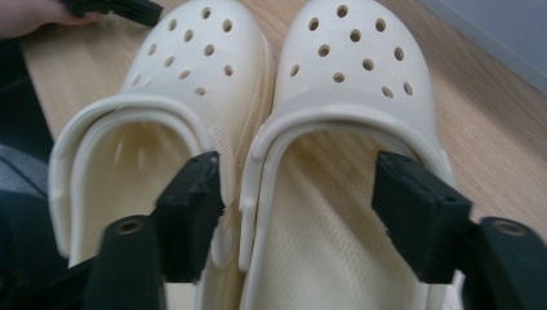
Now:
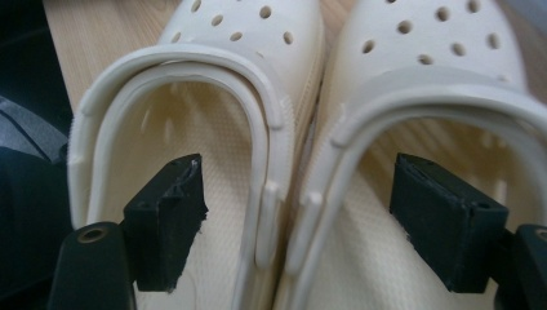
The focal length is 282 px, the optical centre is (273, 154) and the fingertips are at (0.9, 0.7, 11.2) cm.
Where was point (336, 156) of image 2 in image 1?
[259, 168]
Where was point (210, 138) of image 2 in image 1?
[178, 162]
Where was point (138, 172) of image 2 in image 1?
[116, 199]
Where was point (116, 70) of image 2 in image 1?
[79, 120]
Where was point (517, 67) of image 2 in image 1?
[422, 72]
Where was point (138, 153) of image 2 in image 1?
[114, 182]
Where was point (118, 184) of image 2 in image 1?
[95, 211]
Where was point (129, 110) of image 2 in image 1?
[96, 149]
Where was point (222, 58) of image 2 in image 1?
[158, 103]
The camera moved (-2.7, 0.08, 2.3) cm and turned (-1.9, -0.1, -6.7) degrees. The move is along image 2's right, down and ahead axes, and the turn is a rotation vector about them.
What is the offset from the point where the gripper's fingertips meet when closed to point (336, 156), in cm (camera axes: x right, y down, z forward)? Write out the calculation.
Match in image 1: (259, 168)
Lens distortion: small
With the camera's turn undone = (259, 168) rotated by (1.9, 0.1, 6.7) degrees = (259, 157)
Disparity in x = 259 - 336 = -77 px
Pixels from centre = 259 - 273 = -14 px
Depth = (focal length × move right - pixels from centre × move ahead) / disparity = (282 × (-2.7) - (-14) × 2.3) / (-77) = (-761.4 - (-32.2)) / (-77) = -729.2 / (-77) = 9.5 cm
Right of the camera = (x - centre x) × depth / focal length = (336 - 273) × 9.5 / 282 = 2.1 cm
Down from the camera = (y - centre y) × depth / focal length = (156 - 154) × 9.5 / 282 = 0.1 cm
From the fingertips = (right, down, depth) - fingertips = (2.1, 0.1, 9.5) - (0.9, 0.7, 11.2) = (1.2, -0.6, -1.7) cm
Would the fingertips close on that exact spot? maybe
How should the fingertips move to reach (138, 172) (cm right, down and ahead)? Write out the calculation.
Match in image 1: (116, 199)
Lens distortion: small
With the camera's turn undone = (116, 199) rotated by (1.9, 0.1, 6.7) degrees = (114, 171)
Disparity in x = 114 - 138 = -24 px
Pixels from centre = 114 - 273 = -159 px
Depth = (focal length × move right - pixels from centre × move ahead) / disparity = (282 × (-2.7) - (-159) × 2.3) / (-24) = (-761.4 - (-365.7)) / (-24) = -395.7 / (-24) = 16.5 cm
Right of the camera = (x - centre x) × depth / focal length = (138 - 273) × 16.5 / 282 = -7.9 cm
Down from the camera = (y - centre y) × depth / focal length = (172 - 154) × 16.5 / 282 = 1.1 cm
From the fingertips = (right, down, depth) - fingertips = (-7.9, 1.1, 16.5) - (0.9, 0.7, 11.2) = (-8.8, 0.4, 5.3) cm
Would the fingertips close on that exact spot? no
